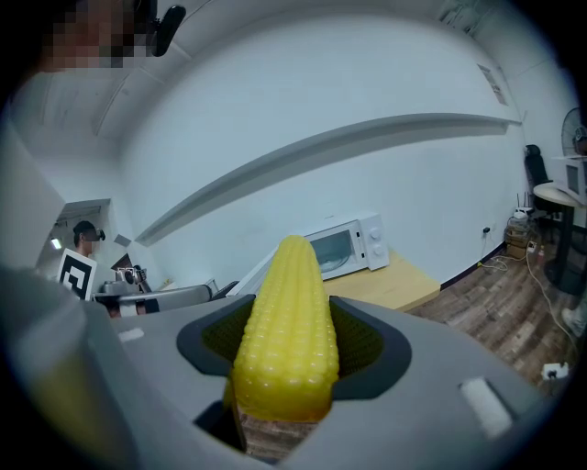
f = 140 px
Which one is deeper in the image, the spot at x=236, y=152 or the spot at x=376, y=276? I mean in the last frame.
The spot at x=236, y=152
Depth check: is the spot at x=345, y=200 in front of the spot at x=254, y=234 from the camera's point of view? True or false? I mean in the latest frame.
True
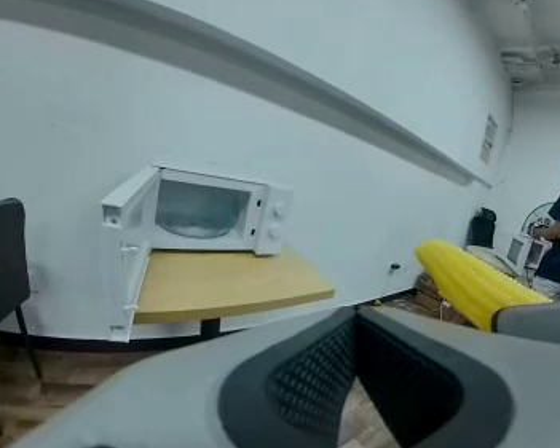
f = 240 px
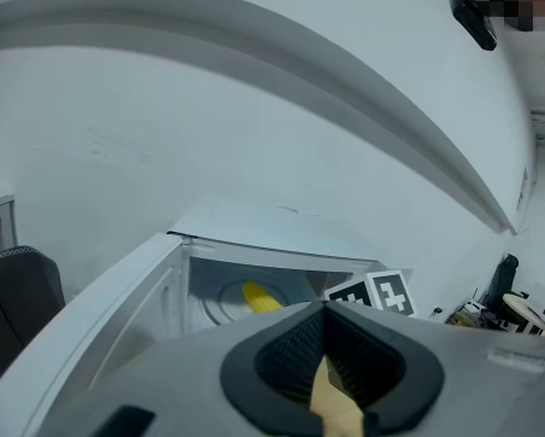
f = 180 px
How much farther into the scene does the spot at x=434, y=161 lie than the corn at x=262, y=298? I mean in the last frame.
30.8 cm
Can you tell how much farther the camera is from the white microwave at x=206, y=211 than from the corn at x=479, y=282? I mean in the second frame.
89.9 cm
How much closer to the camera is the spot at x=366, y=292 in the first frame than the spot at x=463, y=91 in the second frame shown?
103.3 cm
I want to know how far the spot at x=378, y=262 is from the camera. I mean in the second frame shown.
184.1 cm
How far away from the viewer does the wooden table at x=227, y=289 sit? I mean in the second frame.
65.7 cm
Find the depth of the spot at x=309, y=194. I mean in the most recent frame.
63.8 cm
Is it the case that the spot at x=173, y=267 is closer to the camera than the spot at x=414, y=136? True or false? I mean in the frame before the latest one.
True
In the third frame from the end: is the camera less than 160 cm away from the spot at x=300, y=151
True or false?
True
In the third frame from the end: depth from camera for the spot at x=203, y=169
87.4 cm
